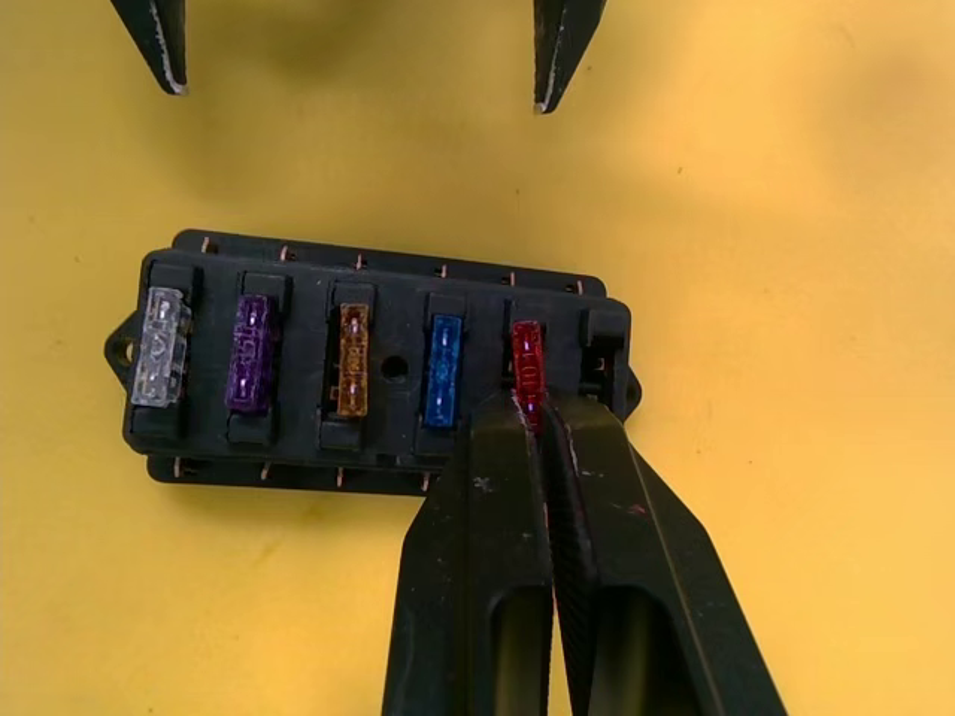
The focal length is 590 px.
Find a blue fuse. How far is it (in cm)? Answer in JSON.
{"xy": [445, 328], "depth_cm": 11.0}
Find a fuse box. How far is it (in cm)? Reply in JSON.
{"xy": [276, 364], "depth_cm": 10.8}
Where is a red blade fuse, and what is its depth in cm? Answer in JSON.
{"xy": [525, 331], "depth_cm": 10.8}
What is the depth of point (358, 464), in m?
0.110
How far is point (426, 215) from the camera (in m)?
0.138
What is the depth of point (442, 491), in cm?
7.1
